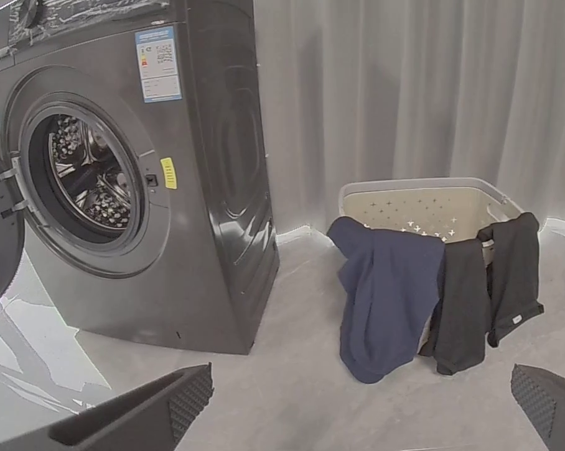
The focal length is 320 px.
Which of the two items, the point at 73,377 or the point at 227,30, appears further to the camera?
the point at 73,377

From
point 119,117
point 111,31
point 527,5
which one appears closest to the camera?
point 111,31

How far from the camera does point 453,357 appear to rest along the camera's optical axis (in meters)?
0.57

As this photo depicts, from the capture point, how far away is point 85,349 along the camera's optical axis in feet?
2.81

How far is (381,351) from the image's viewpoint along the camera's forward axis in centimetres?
57.2

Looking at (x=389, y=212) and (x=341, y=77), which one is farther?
(x=341, y=77)

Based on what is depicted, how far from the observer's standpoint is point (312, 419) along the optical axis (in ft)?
2.04

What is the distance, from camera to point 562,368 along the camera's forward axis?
21.97 inches

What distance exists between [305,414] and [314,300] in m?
0.36

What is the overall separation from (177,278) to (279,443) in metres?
0.39

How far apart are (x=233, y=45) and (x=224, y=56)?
0.200 feet

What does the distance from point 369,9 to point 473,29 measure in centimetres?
32.3

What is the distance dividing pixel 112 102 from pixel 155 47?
0.13 m

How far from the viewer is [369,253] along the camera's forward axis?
1.740 feet

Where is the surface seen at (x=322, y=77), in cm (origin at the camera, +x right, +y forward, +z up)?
(10.7, 90.3, 43.8)

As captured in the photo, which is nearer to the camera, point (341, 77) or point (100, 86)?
point (100, 86)

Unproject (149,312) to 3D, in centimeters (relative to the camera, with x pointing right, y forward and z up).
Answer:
(-31.9, 75.7, -20.4)

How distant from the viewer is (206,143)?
0.56 m

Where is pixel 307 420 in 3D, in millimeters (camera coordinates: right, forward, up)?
(37, 621, -404)

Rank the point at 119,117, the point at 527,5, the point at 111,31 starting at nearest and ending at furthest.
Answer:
the point at 111,31 → the point at 119,117 → the point at 527,5

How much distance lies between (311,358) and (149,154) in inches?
22.48

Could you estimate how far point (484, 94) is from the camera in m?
0.87

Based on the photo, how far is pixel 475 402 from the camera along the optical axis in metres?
0.57
